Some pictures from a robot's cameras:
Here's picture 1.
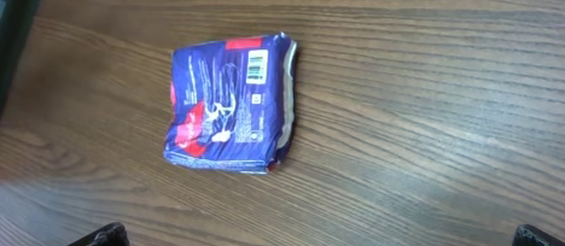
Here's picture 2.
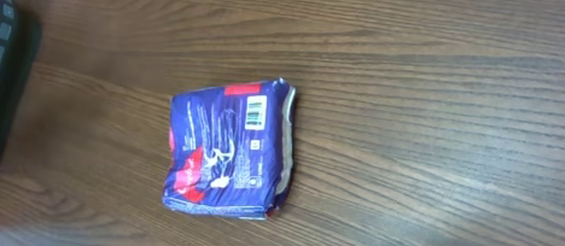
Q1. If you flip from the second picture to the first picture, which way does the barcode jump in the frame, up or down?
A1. up

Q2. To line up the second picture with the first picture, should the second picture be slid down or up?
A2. up

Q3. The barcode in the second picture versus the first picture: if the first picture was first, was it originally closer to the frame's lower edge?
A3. no

